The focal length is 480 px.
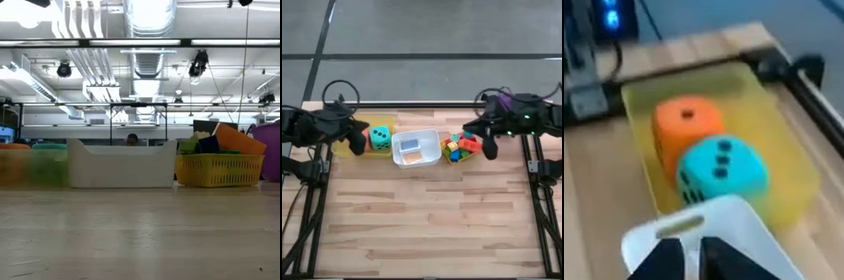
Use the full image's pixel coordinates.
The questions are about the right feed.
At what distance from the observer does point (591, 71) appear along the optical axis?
2.520 feet

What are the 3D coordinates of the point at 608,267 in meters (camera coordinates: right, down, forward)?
(-0.108, 0.144, 0.525)

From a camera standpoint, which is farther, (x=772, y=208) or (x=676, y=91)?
(x=676, y=91)

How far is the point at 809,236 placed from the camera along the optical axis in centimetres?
55.7

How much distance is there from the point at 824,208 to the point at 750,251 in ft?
0.43

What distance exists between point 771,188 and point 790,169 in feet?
0.12

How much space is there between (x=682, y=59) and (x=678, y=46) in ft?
0.15

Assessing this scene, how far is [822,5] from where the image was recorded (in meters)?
2.78

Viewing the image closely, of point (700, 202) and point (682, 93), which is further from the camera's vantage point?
point (682, 93)

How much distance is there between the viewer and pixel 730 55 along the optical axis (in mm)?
827

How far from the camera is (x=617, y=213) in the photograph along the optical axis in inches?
23.03

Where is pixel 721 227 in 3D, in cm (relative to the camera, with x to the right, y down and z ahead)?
(1.8, 9.4, 51.1)

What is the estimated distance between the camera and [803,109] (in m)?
0.73

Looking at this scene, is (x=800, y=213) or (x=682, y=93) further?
(x=682, y=93)

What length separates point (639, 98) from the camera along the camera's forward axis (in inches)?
26.14

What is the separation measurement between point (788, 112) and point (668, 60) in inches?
9.14

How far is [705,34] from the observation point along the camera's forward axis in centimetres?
89.2
